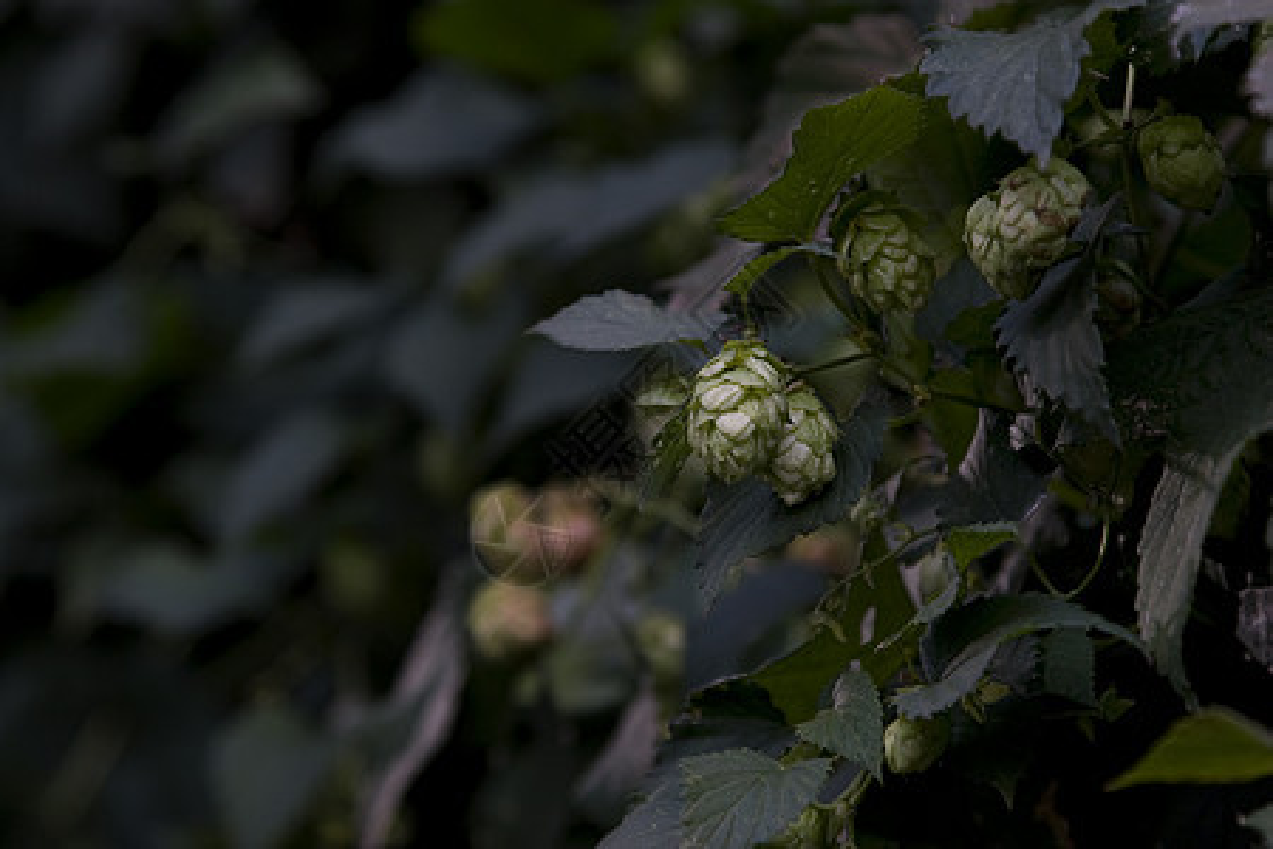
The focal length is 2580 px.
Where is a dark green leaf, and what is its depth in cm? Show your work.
Pixel: (983, 638)
Endpoints: (895, 700), (1073, 604)
Span in the image = √((1073 − 895)² + (700 − 604)²) = 202 px
Physical span ≈ 4.9 cm
Distance from the camera = focal length × physical span ÷ span in the image = 2580 × 4.9 ÷ 202 = 62.6 cm
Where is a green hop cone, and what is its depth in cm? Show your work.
Pixel: (736, 411)
Endpoints: (725, 482), (751, 341)
Span in the image = √((751 − 725)² + (482 − 341)²) = 143 px
Physical span ≈ 3.5 cm
Distance from the camera = focal length × physical span ÷ span in the image = 2580 × 3.5 ÷ 143 = 63.1 cm
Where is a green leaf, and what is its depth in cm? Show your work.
Pixel: (1175, 556)
Endpoints: (1158, 666), (1192, 454)
Span in the image = √((1192 − 1158)² + (666 − 454)²) = 215 px
Physical span ≈ 5.0 cm
Distance from the camera = focal length × physical span ÷ span in the image = 2580 × 5.0 ÷ 215 = 60.0 cm
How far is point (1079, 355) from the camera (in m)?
0.60
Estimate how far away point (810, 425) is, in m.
0.64
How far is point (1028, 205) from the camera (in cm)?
60.7
